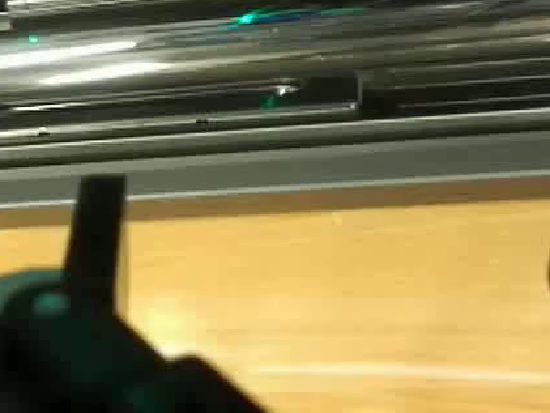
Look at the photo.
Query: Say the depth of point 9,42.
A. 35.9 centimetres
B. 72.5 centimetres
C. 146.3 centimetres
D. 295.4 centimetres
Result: A. 35.9 centimetres
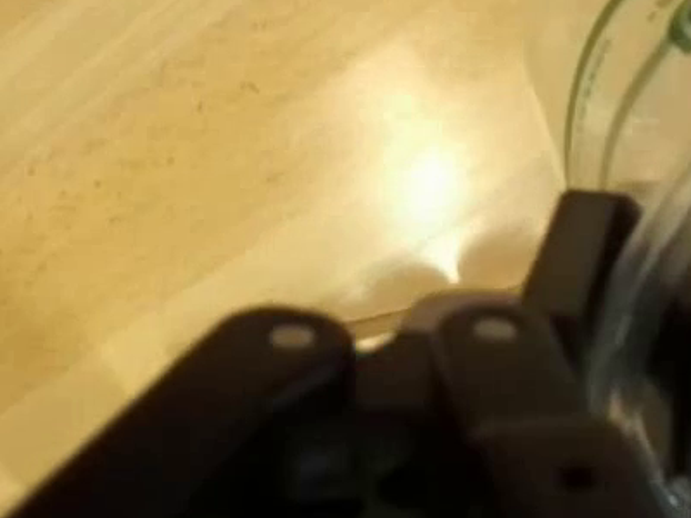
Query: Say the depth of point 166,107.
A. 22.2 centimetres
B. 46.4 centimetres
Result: B. 46.4 centimetres
